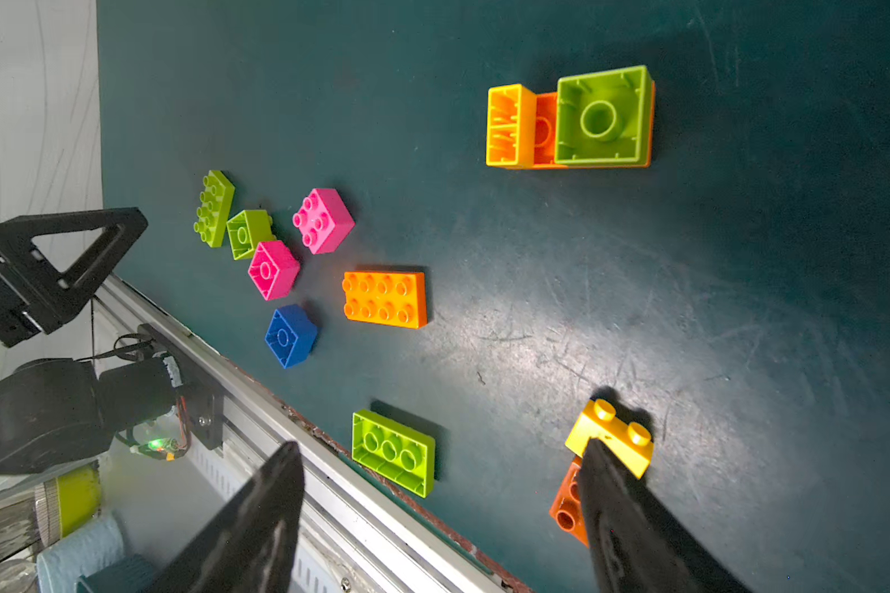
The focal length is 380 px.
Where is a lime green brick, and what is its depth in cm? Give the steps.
Location: (248, 228)
Endpoints: (245, 209), (255, 250)
Span in the image = √((255 − 245)² + (250 − 209)²) = 42 px
Actual span ≈ 3.3 cm
Depth = focal length × actual span ÷ span in the image = 380 × 3.3 ÷ 42 = 29.9 cm
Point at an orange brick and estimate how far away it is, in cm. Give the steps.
Location: (384, 295)
Endpoints: (384, 324), (385, 272)
Span in the image = √((385 − 384)² + (324 − 272)²) = 52 px
Actual span ≈ 3.2 cm
Depth = focal length × actual span ÷ span in the image = 380 × 3.2 ÷ 52 = 23.4 cm
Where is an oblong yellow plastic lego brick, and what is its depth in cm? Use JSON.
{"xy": [625, 437], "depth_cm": 17.0}
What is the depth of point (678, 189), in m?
0.16
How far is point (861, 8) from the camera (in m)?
0.13
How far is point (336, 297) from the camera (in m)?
0.29
